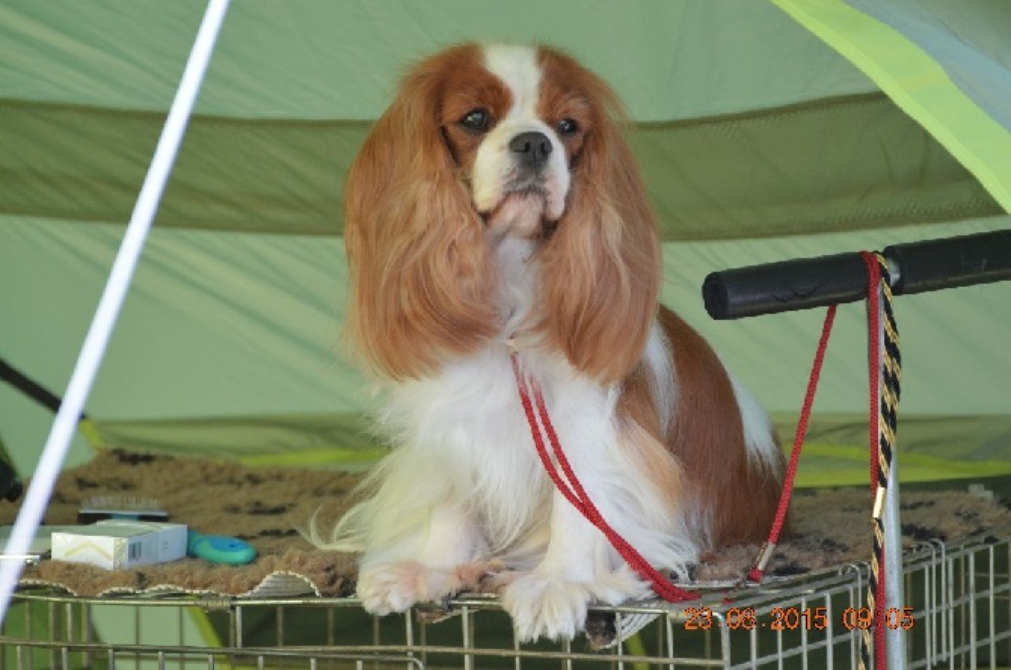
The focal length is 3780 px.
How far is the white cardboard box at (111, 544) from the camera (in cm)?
280.3
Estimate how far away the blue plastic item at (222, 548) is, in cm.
283.6
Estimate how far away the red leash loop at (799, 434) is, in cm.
250.1
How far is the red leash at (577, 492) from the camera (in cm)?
261.2
